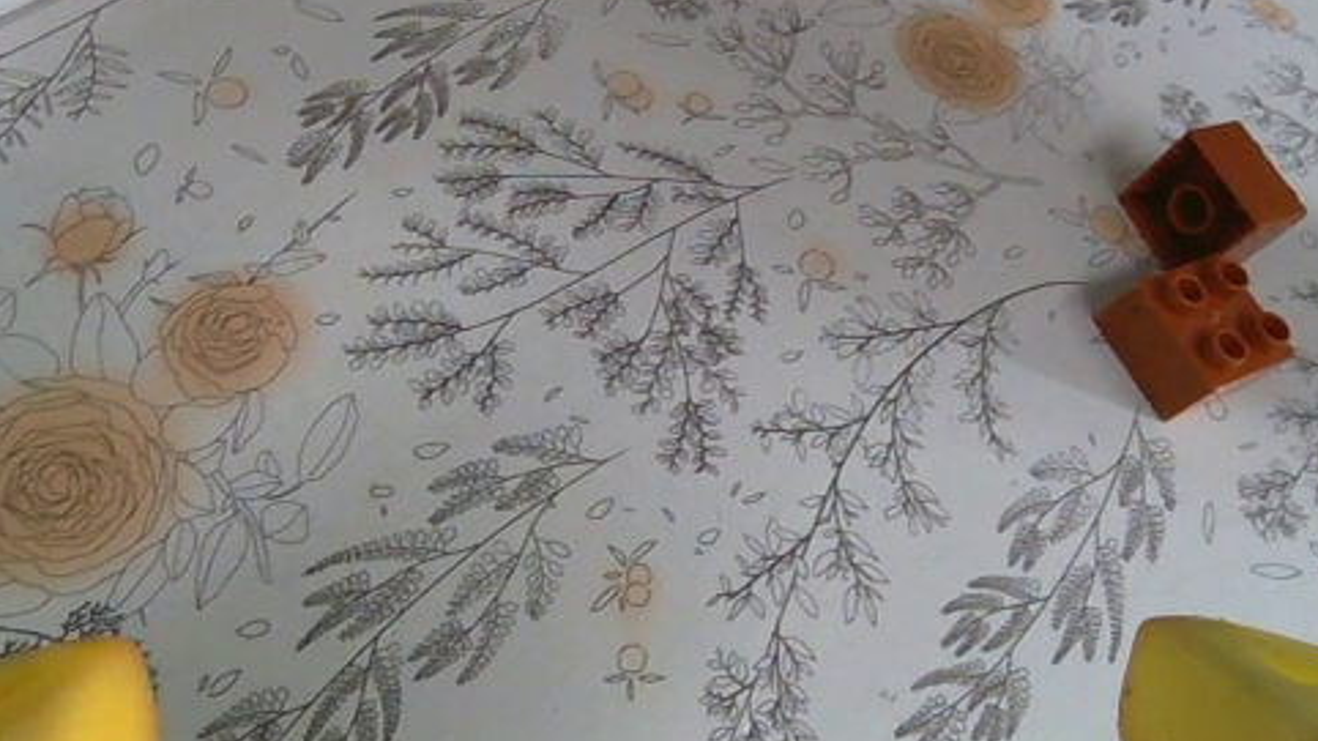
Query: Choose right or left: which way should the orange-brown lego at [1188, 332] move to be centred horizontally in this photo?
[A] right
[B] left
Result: B
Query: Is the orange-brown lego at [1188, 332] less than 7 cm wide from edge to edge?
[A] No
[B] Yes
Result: B
